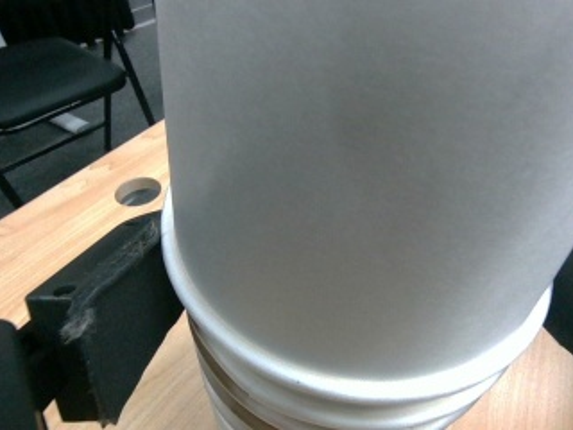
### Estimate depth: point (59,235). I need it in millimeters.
412 mm

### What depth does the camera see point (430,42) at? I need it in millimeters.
30 mm

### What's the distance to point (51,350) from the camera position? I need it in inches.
2.6 in

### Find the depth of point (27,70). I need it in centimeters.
108.3 cm

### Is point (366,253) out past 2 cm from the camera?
yes

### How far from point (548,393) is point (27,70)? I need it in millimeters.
1302 mm

